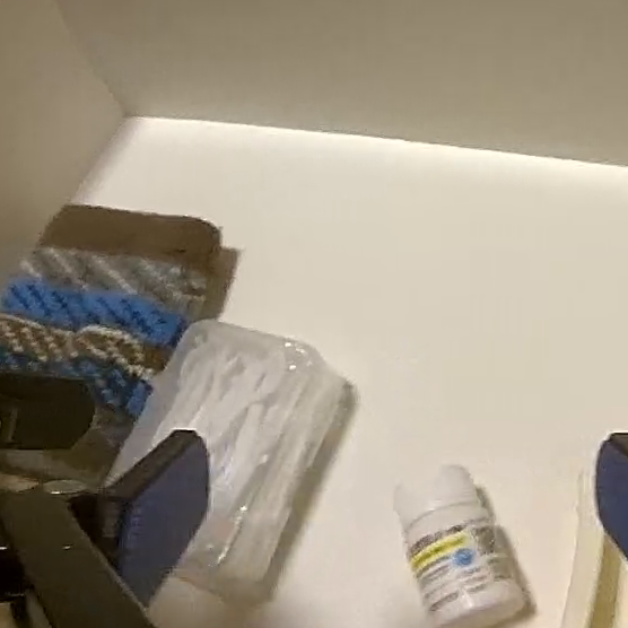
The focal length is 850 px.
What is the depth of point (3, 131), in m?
0.34
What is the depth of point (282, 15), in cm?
31.7
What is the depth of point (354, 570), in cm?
25.3
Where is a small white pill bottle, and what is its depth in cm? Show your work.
Pixel: (462, 555)
Endpoints: (410, 571), (507, 534)
Size in the image = √((507 − 410)² + (571 − 534)²) = 104 px
Actual size ≈ 3.0 cm
Distance from the camera = focal length × actual size / size in the image = 850 × 3.0 / 104 = 24.5 cm
